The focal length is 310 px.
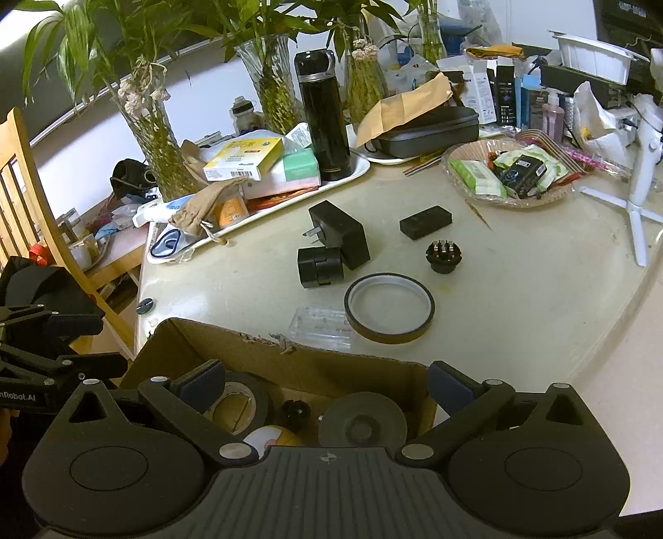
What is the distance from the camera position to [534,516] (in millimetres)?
32

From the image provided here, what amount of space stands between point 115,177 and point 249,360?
31.47 inches

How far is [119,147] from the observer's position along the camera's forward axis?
849mm

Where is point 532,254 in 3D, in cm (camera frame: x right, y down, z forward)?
(25.2, -4.1, 32.1)

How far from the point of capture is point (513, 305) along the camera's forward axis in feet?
0.918

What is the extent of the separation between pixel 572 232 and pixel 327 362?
15.14 inches

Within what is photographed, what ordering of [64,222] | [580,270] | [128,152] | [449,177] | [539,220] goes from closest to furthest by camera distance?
1. [580,270]
2. [539,220]
3. [449,177]
4. [64,222]
5. [128,152]

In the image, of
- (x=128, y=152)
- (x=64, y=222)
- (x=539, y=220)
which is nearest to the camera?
(x=539, y=220)

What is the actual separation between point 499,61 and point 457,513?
82.9 cm

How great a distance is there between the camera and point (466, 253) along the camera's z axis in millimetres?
346

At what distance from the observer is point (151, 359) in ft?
0.784

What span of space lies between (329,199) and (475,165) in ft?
0.816

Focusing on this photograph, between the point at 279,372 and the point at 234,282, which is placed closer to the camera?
the point at 279,372

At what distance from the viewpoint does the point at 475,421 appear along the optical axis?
0.066 meters

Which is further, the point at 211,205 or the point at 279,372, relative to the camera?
the point at 211,205

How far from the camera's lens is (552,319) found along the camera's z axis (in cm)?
25.5

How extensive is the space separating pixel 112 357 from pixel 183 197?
1.476 feet

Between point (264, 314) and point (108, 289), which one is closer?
point (264, 314)

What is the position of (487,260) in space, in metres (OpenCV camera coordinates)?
(0.190, -0.033, 0.332)

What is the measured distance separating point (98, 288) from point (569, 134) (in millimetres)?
1313

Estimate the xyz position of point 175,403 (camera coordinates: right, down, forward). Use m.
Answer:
(-0.041, 0.031, 0.073)

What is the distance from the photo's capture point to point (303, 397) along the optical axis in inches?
9.92

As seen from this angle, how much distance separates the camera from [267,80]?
19.72 inches
